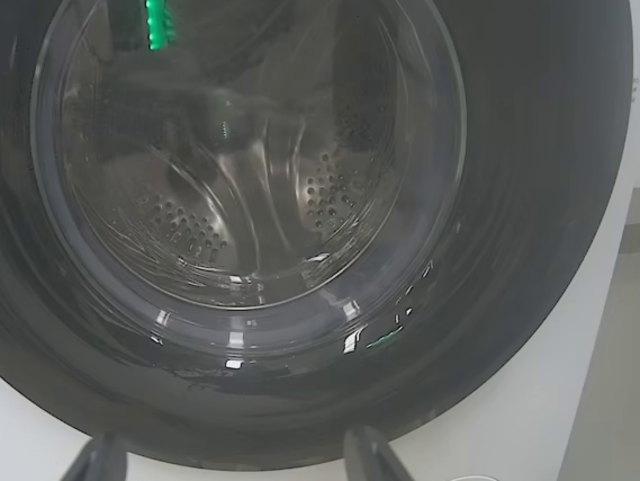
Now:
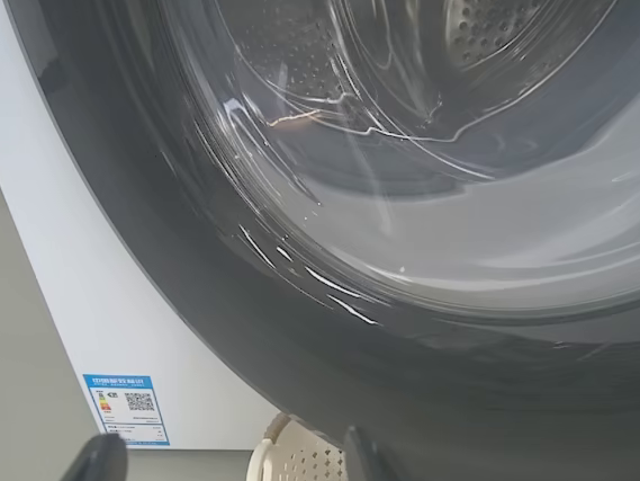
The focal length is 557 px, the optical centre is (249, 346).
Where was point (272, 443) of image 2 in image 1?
out of view
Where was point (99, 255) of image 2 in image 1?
[14, 431]
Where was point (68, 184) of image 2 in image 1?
out of view
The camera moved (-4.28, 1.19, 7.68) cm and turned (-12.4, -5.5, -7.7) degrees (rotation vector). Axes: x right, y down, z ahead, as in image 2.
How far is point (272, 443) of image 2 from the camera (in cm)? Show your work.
Same point in image 1: out of view, so can't triangulate
Depth by eye ≈ 43.2 cm
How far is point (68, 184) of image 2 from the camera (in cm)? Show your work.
Same point in image 1: out of view, so can't triangulate
Depth by eye ≈ 37.8 cm
